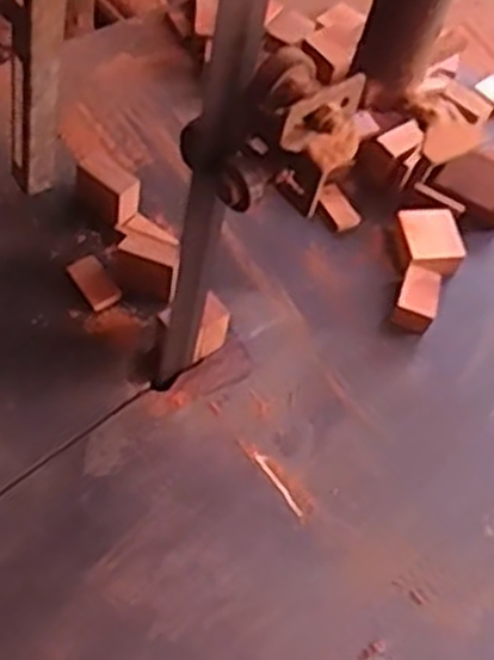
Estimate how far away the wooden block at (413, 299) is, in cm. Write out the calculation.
Endpoints: (428, 269), (408, 332)
Real size ~ 6.4 cm
Apparent size = sqrt((428 - 408)**2 + (332 - 269)**2) = 66 px
Focal length ~ 880 px
Depth = focal length * real size / apparent size = 880 * 6.4 / 66 = 85.3 cm
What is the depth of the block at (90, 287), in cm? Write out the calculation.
Endpoints: (78, 259), (111, 306)
Real size ~ 5.5 cm
Apparent size = sqrt((111 - 78)**2 + (306 - 259)**2) = 57 px
Depth = focal length * real size / apparent size = 880 * 5.5 / 57 = 84.9 cm
